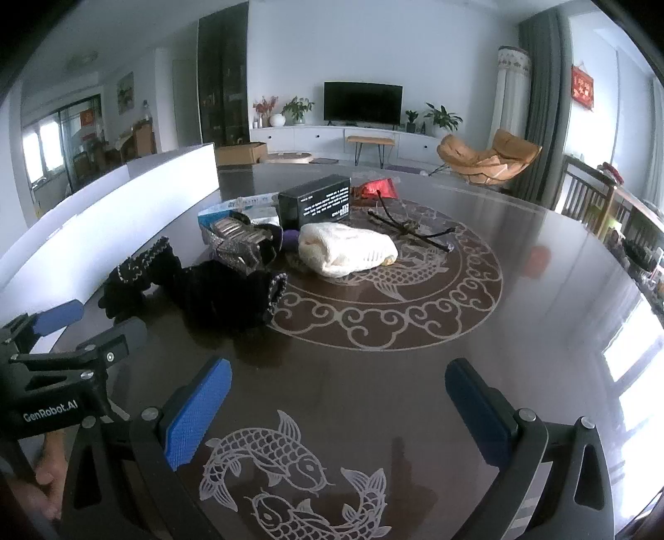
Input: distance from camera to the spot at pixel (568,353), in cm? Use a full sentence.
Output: The distance from the camera to the spot at pixel (568,353) is 20 cm.
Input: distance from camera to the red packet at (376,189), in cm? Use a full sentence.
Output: The distance from the camera to the red packet at (376,189) is 43 cm.
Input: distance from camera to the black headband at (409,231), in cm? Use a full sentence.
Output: The distance from the camera to the black headband at (409,231) is 35 cm.
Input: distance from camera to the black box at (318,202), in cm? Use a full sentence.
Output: The distance from the camera to the black box at (318,202) is 32 cm.
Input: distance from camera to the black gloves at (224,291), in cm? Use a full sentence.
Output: The distance from the camera to the black gloves at (224,291) is 19 cm.
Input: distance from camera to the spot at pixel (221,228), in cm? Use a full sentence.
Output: The distance from the camera to the spot at pixel (221,228) is 23 cm.
